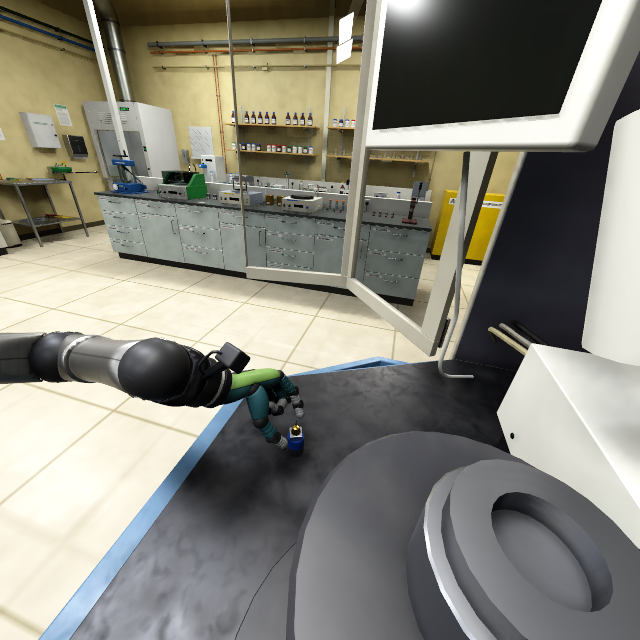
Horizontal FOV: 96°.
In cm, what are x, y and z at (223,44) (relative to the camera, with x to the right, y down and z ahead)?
(-159.4, -455.1, 471.5)

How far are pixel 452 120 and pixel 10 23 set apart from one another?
23.768 feet

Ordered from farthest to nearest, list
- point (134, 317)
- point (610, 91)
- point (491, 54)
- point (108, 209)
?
point (108, 209), point (134, 317), point (491, 54), point (610, 91)

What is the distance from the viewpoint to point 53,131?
15.494ft

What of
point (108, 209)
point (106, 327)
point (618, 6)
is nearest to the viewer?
point (618, 6)

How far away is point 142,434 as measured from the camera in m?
1.641

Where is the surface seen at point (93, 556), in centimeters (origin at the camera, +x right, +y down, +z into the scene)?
(-90.6, 94.6, 114.2)

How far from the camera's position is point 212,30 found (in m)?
4.744

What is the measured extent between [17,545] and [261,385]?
1592 mm

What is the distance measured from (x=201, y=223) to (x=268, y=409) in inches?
142.86

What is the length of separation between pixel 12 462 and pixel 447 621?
7.231ft

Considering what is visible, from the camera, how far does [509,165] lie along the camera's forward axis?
4489mm

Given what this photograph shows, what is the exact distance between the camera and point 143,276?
3.660 meters

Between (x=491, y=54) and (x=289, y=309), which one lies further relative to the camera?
(x=289, y=309)

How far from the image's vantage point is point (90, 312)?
280.2 centimetres

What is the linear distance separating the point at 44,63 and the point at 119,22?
153.1cm

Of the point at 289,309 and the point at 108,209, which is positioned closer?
the point at 289,309

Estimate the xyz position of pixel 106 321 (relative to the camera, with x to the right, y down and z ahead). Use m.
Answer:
(-2.000, 0.014, 2.674)

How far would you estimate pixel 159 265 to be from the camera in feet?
13.245

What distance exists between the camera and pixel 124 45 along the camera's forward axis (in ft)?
17.106

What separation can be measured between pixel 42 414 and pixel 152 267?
8.728 feet

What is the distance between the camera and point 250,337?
257.2 cm

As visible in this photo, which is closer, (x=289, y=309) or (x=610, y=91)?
(x=610, y=91)
